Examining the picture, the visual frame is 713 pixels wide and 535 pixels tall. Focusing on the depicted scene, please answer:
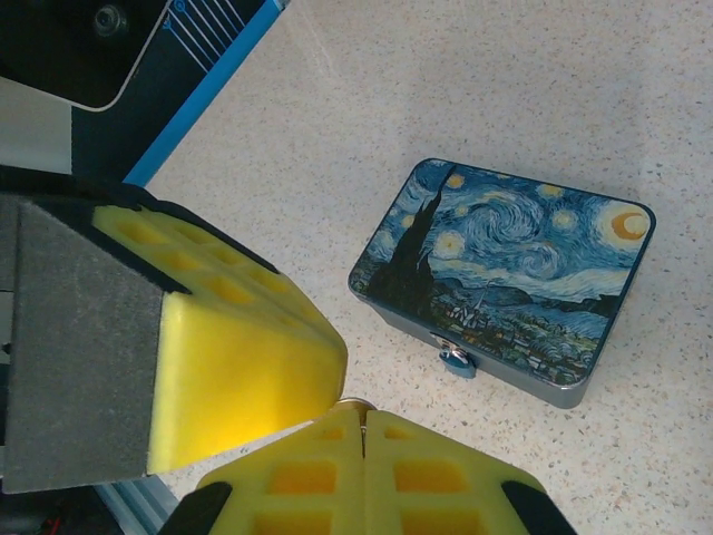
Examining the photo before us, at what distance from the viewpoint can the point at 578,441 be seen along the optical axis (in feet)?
0.954

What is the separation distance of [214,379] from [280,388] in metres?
0.014

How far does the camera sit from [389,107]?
511 millimetres

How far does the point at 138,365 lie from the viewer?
7.7 centimetres

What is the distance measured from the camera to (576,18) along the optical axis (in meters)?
0.460

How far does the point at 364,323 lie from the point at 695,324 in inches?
9.70

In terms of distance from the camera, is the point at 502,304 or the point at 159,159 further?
the point at 159,159

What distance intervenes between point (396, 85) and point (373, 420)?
0.511 metres

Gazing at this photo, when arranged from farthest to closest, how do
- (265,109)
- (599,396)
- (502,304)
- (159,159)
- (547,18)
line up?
1. (159,159)
2. (265,109)
3. (547,18)
4. (599,396)
5. (502,304)

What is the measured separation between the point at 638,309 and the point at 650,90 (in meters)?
0.212

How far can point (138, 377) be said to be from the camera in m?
0.077

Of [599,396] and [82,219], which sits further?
[599,396]

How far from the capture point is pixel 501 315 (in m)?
0.273

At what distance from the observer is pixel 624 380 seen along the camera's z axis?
29.6 cm

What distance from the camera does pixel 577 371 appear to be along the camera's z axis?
24.3 centimetres

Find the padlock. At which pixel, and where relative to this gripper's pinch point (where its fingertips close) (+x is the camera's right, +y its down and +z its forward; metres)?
(457, 359), offset (0.071, 0.029, 0.224)

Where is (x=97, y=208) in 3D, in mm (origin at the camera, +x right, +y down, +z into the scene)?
(-55, -13, 92)

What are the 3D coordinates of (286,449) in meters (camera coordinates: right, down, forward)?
(-0.012, 0.030, 0.074)
